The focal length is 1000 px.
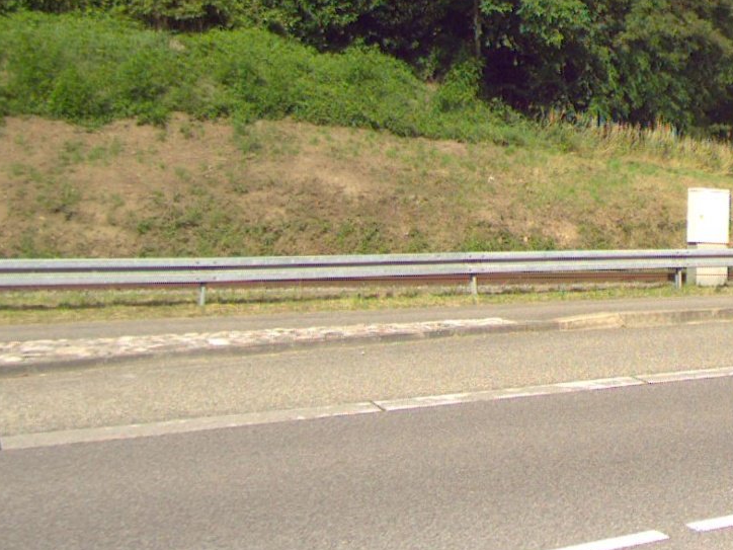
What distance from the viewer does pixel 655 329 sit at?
37.6ft

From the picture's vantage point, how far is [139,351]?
33.0ft

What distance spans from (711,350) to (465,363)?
103 inches

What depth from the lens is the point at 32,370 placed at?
9072 mm

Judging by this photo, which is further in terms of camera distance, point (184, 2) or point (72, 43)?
point (184, 2)

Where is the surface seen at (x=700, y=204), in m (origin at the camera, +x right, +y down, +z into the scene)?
(6.23, -1.24, 17.93)

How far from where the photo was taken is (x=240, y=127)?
26.4 meters

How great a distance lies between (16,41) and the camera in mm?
26677

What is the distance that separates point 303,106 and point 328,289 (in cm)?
1369

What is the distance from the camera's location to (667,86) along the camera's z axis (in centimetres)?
3505

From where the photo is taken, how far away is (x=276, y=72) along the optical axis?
91.5ft

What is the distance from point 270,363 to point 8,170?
16.3m

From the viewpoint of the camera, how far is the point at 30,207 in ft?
76.1

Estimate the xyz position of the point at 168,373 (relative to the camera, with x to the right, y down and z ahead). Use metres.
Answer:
(-1.60, 0.77, 8.86)

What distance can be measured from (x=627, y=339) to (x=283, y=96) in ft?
61.4

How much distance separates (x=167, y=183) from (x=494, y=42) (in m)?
15.9

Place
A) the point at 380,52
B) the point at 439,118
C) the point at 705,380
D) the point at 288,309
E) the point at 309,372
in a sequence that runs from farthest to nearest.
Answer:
1. the point at 380,52
2. the point at 439,118
3. the point at 288,309
4. the point at 309,372
5. the point at 705,380

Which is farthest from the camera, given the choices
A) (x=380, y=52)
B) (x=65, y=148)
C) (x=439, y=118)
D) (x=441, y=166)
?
(x=380, y=52)

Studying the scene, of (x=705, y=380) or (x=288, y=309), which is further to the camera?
(x=288, y=309)

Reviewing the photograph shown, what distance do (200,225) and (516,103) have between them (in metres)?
14.9

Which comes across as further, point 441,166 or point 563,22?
point 563,22

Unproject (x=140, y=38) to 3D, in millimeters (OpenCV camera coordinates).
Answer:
(-6127, -6307, 28776)

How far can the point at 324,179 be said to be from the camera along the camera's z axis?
83.7 ft
